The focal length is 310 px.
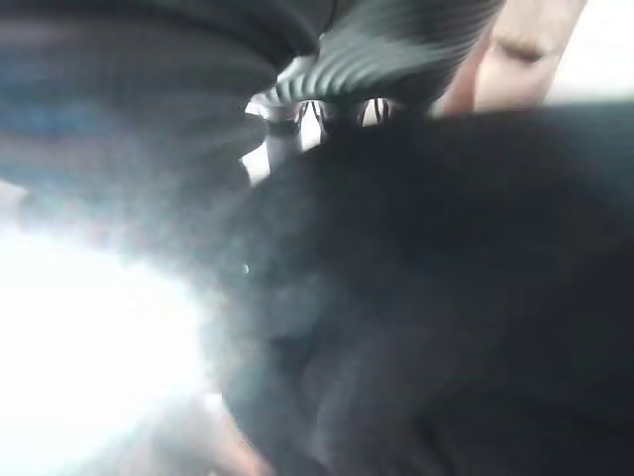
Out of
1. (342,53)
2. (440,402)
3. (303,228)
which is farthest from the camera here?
(342,53)

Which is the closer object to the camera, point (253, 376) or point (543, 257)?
point (543, 257)

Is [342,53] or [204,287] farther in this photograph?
[342,53]

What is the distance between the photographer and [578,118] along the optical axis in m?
0.07

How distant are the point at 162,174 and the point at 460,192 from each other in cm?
7.2

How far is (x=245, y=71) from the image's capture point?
0.247 feet

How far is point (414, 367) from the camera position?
0.200ft

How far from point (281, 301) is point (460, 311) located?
4.1cm

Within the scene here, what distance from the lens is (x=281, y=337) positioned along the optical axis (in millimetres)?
80

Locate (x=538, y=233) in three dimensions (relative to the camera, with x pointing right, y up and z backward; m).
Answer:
(0.047, 0.004, -0.063)

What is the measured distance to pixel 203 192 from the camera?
0.288 feet

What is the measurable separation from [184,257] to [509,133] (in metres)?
0.09

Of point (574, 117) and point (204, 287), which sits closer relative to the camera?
point (574, 117)

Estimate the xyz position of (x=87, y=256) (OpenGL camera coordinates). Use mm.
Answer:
(-62, -1, -90)

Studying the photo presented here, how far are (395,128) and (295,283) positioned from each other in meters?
0.05

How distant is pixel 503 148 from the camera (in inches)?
2.74

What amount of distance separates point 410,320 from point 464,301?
0.43 inches

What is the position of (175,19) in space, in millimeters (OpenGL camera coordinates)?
(-23, 43, -57)

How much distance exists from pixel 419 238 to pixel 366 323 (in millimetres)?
23

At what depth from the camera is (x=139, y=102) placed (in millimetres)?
65

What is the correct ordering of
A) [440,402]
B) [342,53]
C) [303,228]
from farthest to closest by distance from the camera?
1. [342,53]
2. [303,228]
3. [440,402]

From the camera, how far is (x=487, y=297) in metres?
0.06

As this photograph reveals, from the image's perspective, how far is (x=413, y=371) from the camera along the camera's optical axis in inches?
2.39
